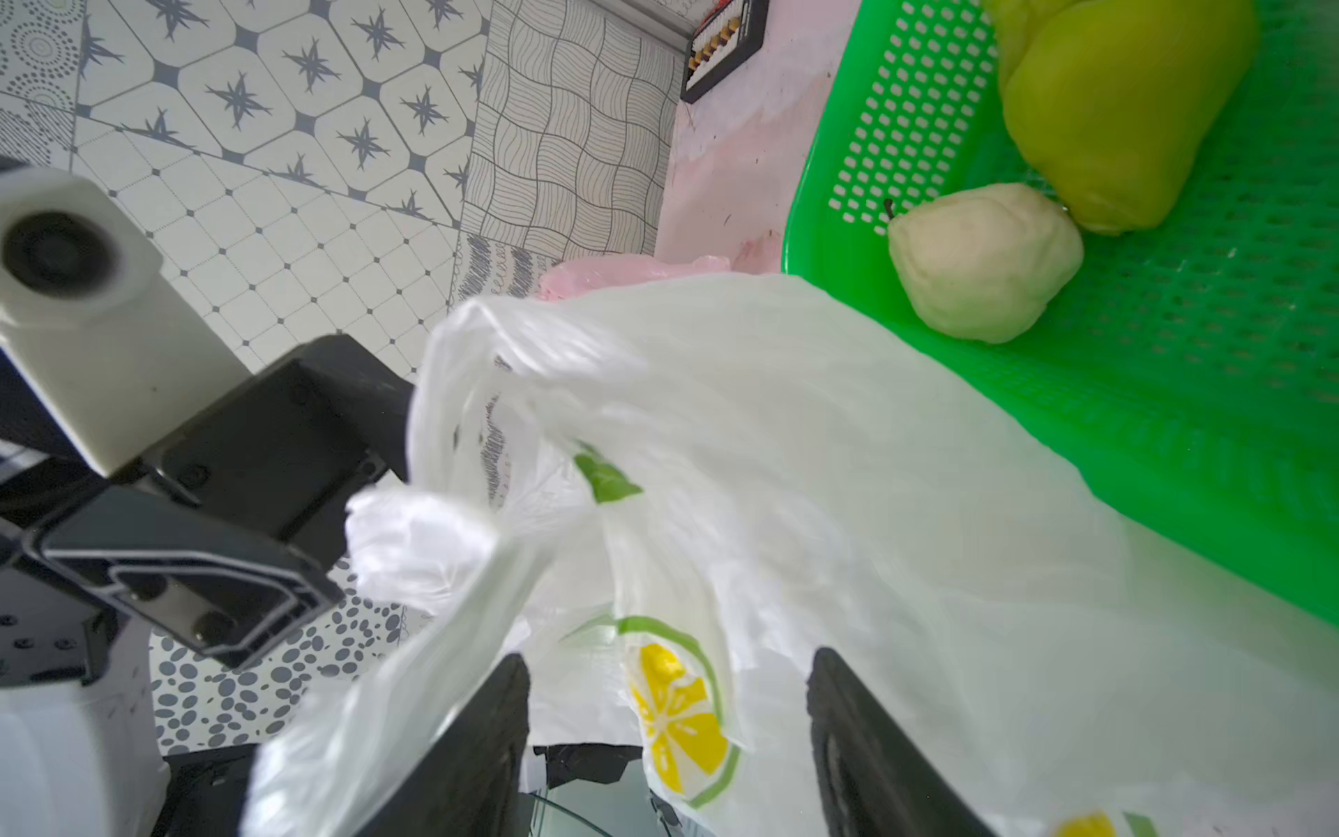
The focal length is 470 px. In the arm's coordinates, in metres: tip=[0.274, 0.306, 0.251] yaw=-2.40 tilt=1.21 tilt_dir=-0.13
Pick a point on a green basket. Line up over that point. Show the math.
Green basket: at (1169, 376)
Spot straight below the gripper: (1125, 631)
Gap right in the picture: about 0.040 m
Gap up in the picture: about 0.097 m
Picture right, in the arm's axes = (cos(yaw), sin(yaw)) = (cos(-2.40), sin(-2.40)) = (-0.737, -0.675)
Picture up, in the arm's axes = (-sin(yaw), cos(yaw)) = (0.675, -0.737)
Move = gap right * picture right + gap up * picture up = 0.040 * (-0.737, -0.675) + 0.097 * (0.675, -0.737) = (0.036, -0.098) m
Target = tip + move = (0.274, 0.306) + (0.036, -0.098) = (0.310, 0.208) m
Distance to move = sqrt(0.036^2 + (-0.098)^2) = 0.104 m
Lined up to begin with (within 0.02 m)? 0.104 >= 0.02, so no
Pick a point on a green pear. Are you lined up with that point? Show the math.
Green pear: at (1127, 77)
Spot straight below the gripper: (1125, 631)
Gap right in the picture: about 0.068 m
Gap up in the picture: about 0.187 m
Picture right, in the arm's axes = (cos(yaw), sin(yaw)) = (cos(-2.40), sin(-2.40)) = (-0.737, -0.675)
Picture up, in the arm's axes = (-sin(yaw), cos(yaw)) = (0.675, -0.737)
Move = gap right * picture right + gap up * picture up = 0.068 * (-0.737, -0.675) + 0.187 * (0.675, -0.737) = (0.076, -0.184) m
Target = tip + move = (0.274, 0.306) + (0.076, -0.184) = (0.350, 0.122) m
Distance to move = sqrt(0.076^2 + (-0.184)^2) = 0.199 m
Lined up (within 0.02 m)? 0.199 >= 0.02, so no
